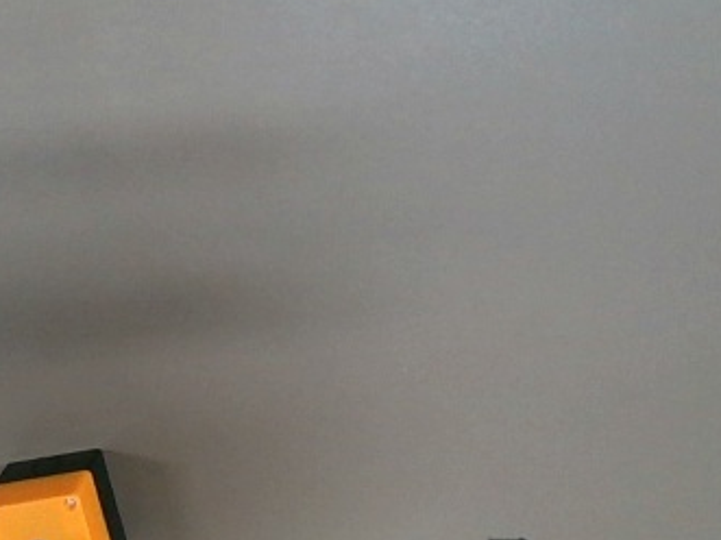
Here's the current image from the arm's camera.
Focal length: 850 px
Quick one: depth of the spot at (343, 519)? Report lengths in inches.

23.6 inches

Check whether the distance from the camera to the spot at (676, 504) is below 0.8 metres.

Yes

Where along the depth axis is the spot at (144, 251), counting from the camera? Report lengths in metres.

0.541 metres

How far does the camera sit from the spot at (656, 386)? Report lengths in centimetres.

58.5 centimetres

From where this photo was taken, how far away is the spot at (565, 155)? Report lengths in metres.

0.540 metres

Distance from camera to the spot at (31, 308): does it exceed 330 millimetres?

Yes

